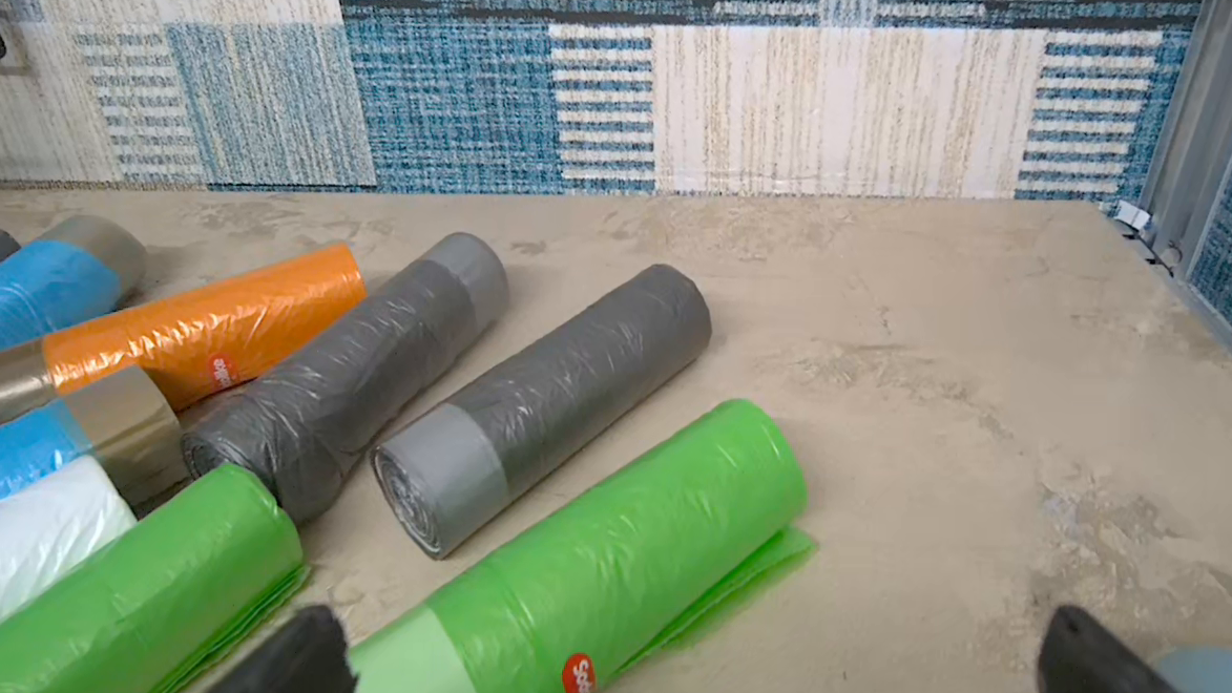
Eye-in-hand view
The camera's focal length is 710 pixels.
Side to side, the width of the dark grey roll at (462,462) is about 0.04 meters.
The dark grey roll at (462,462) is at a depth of 0.25 meters.
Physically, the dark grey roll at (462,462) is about 0.15 meters in length.
